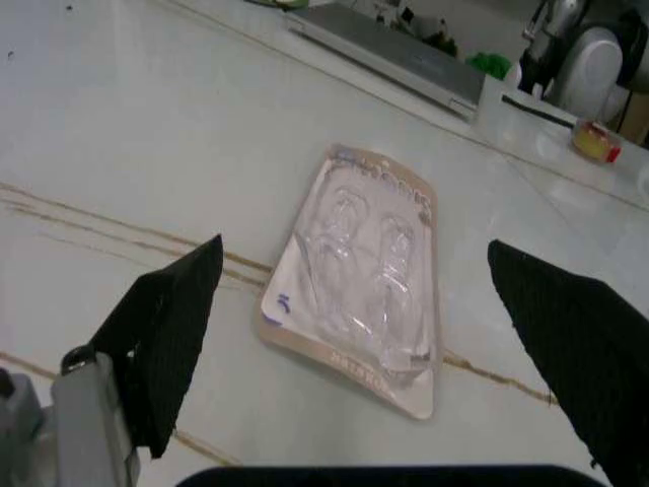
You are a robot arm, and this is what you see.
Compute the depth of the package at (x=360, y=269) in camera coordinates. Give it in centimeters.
22

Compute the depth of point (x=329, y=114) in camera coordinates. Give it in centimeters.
36

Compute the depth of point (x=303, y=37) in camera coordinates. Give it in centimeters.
51

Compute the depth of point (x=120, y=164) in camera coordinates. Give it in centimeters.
24

